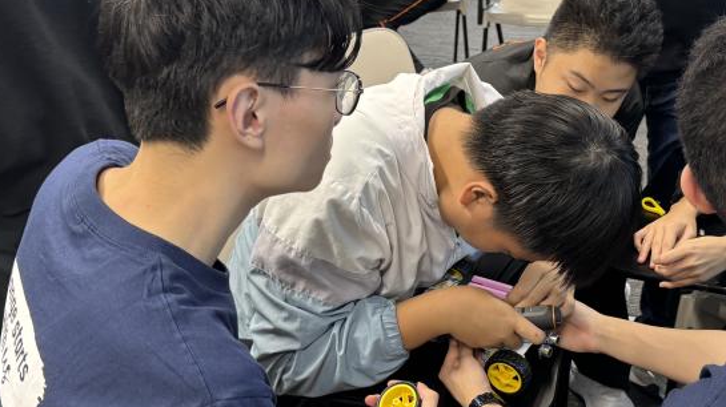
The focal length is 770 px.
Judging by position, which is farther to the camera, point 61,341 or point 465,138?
point 465,138

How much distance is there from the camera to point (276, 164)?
33.3 inches

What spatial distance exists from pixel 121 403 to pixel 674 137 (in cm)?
181

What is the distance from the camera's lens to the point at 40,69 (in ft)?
5.16

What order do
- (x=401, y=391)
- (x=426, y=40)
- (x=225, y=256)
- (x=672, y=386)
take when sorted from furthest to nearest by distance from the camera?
(x=426, y=40) > (x=672, y=386) > (x=225, y=256) > (x=401, y=391)

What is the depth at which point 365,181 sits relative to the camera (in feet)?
4.07

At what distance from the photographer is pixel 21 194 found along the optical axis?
166cm

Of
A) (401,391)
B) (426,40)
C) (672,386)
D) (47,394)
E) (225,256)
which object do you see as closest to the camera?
(47,394)

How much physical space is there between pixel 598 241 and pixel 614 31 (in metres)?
0.67

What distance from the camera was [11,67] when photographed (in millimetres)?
1562

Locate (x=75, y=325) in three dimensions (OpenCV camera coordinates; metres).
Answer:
(-0.26, 0.11, 0.74)

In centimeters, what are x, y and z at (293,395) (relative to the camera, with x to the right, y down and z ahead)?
(-12, 33, 132)

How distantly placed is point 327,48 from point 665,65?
58.0 inches

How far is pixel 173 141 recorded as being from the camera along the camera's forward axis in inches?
32.4

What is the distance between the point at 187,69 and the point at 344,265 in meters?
0.53

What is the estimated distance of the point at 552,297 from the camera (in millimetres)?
1334

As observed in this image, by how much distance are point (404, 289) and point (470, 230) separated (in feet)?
0.62

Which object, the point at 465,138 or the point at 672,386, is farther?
the point at 672,386

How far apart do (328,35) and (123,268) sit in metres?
0.32

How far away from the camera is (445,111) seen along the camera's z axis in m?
1.38

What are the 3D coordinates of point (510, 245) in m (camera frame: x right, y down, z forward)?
(0.24, 0.07, 1.22)

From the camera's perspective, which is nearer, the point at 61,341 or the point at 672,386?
the point at 61,341

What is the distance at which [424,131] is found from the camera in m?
1.34
